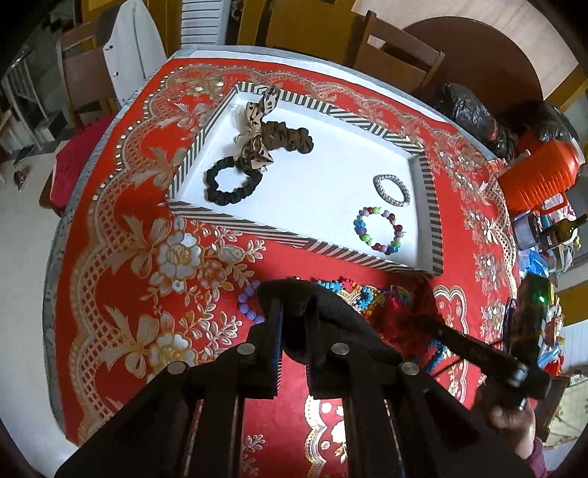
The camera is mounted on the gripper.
[request] Which of the spot at (202, 236) or the tray at (426, 184) is the shorter distance from the camera?
[reply] the spot at (202, 236)
[request] Is the spot at (212, 274) at a shallower depth than the black scrunchie at (331, 330)?
[reply] nope
[request] i need the depth for the spot at (413, 289)
Round it. Say it as you would aloud.
[reply] twenty-seven centimetres
[request] Tell me the distance from the viewpoint to the spot at (165, 285). Round it. Say it as you would aloud.
[reply] twenty centimetres
[request] How far back from the lens is the spot at (343, 438)? Round it. Say it as you would aloud.
[reply] eighteen centimetres
[request] Tell me how far it is between the tray at (426, 184) and the black scrunchie at (331, 330). Round it. Say it as you would aloud.
[reply] thirty-two centimetres
[request] How far back from the lens is the spot at (357, 175)? Round it. Say it as you would aloud.
[reply] thirty centimetres
[request] How far is the spot at (222, 94) from me, looking through this camera? Round it. Say it as you would aloud.
[reply] thirty centimetres
